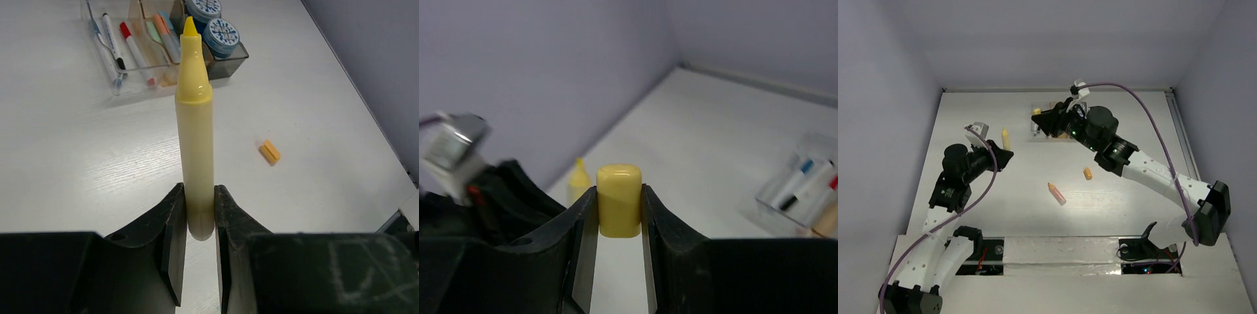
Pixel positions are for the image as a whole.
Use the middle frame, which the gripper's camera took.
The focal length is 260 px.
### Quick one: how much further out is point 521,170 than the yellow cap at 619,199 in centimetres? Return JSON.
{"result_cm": 14.3}

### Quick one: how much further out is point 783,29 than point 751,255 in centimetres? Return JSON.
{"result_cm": 48.2}

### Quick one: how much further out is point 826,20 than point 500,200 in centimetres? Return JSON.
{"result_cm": 21.1}

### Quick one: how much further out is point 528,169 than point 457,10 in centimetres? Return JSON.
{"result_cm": 21.2}

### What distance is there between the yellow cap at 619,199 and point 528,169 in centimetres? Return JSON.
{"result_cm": 59.5}

